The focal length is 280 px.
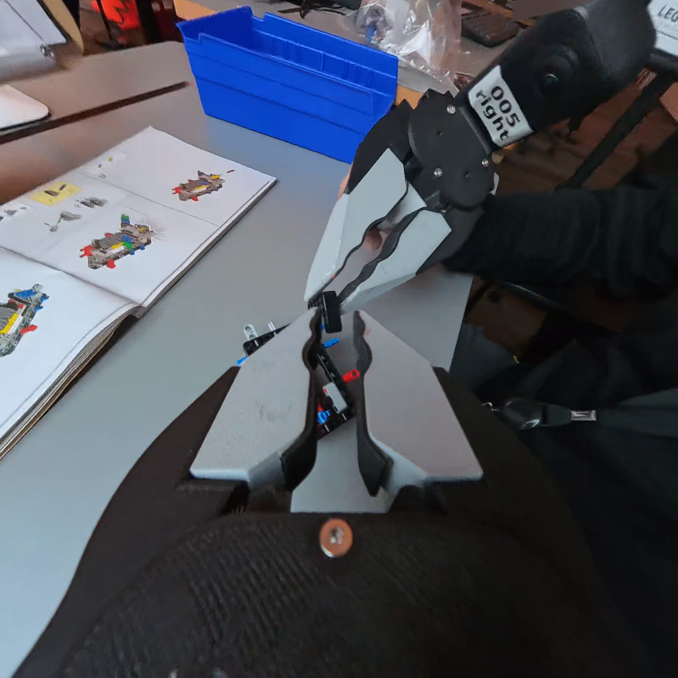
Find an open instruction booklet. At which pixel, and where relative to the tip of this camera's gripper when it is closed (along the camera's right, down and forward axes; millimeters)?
(121,227), offset (-226, -101, 144)

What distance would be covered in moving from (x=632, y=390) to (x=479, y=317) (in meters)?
1.167

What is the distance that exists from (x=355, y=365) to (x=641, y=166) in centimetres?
110.4

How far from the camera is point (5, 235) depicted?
264 mm

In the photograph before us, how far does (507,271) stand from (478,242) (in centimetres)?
6.3

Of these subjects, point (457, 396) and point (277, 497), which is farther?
point (457, 396)

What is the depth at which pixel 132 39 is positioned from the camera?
2059 millimetres

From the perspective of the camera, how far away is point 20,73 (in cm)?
31.9

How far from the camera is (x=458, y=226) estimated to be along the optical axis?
18.9 cm

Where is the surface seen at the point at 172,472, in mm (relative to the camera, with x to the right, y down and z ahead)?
(-37, 30, 64)

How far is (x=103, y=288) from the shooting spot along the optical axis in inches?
9.99

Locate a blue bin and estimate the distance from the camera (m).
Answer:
(293, 84), 0.395 m

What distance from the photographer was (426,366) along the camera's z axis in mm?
95

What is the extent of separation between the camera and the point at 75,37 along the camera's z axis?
0.365 meters

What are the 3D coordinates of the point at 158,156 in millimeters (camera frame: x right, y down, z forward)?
(-238, -241, 375)

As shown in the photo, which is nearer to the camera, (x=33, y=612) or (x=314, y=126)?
(x=33, y=612)

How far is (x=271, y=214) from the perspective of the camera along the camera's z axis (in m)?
0.362

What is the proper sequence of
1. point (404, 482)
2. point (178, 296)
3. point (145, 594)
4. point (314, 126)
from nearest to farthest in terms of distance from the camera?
point (145, 594) → point (404, 482) → point (178, 296) → point (314, 126)

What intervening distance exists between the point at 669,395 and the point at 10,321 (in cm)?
48.4
